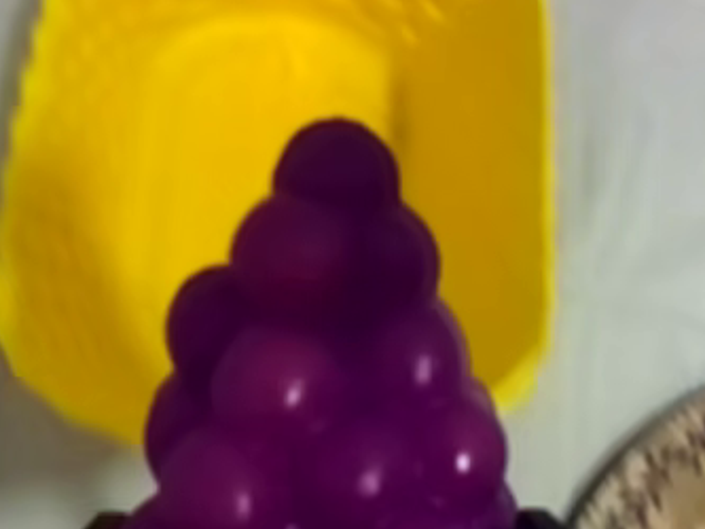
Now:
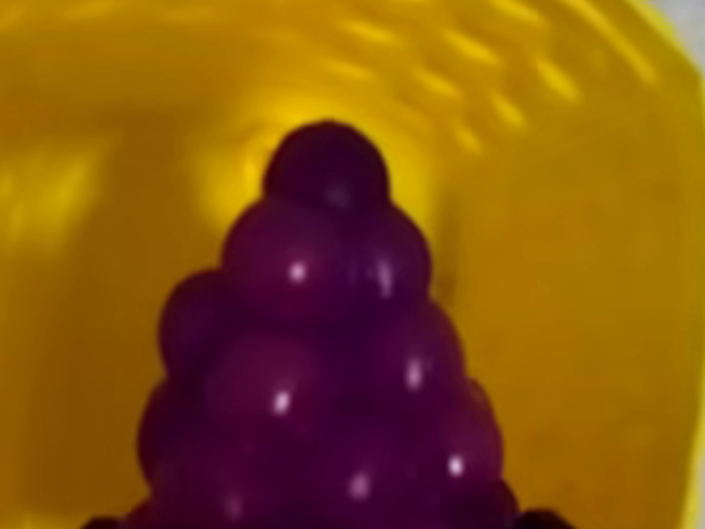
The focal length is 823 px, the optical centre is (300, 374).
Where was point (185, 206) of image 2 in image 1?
[229, 83]
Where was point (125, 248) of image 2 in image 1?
[191, 108]
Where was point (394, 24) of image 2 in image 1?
out of view
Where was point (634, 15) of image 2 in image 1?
out of view
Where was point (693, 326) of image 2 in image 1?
[536, 84]
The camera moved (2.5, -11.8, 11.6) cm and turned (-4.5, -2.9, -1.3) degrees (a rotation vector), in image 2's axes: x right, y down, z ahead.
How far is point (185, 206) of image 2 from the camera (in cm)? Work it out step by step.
Match in image 1: (229, 83)
Lens distortion: too large to triangulate
Depth ≈ 25.3 cm
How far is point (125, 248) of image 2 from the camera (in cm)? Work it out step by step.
Match in image 1: (191, 108)
Lens distortion: too large to triangulate
Depth ≈ 25.2 cm
